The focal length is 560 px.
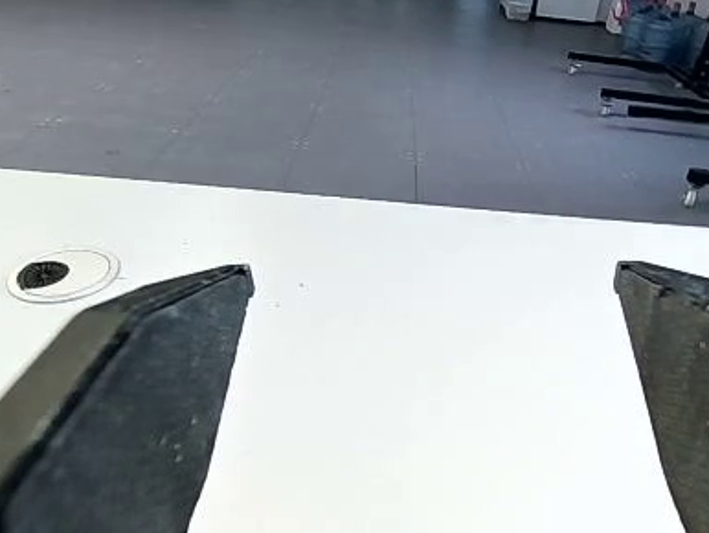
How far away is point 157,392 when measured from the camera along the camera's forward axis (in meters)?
0.074

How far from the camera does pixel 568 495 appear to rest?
9.77 inches

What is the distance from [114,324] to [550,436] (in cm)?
25.1

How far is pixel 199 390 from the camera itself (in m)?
0.084

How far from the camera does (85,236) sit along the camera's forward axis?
1.337 feet

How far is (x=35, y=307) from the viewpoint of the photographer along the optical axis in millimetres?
345

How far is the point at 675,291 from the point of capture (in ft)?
0.250

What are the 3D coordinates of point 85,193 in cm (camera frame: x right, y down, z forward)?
(-20.3, -5.6, 45.5)

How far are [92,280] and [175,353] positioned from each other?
0.320 metres

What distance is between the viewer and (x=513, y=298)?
14.39 inches

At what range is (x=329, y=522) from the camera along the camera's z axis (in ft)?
0.784

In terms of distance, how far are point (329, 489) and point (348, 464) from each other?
0.049 ft

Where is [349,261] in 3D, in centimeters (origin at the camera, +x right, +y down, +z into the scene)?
(-0.2, -0.4, 39.4)

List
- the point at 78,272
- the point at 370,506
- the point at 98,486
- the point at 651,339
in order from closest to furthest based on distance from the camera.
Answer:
the point at 98,486, the point at 651,339, the point at 370,506, the point at 78,272

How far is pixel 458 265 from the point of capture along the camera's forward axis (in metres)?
0.394

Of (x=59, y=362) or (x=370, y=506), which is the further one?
(x=370, y=506)

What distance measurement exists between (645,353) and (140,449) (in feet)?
0.245

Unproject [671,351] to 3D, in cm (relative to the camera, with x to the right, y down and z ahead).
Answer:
(4.6, 1.2, 7.7)

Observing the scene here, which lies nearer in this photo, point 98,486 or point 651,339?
point 98,486

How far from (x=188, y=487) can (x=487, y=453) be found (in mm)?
213

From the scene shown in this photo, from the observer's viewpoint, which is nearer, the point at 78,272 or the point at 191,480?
the point at 191,480

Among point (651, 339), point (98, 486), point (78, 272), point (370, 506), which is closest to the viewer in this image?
point (98, 486)

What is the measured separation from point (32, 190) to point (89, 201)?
4.6cm
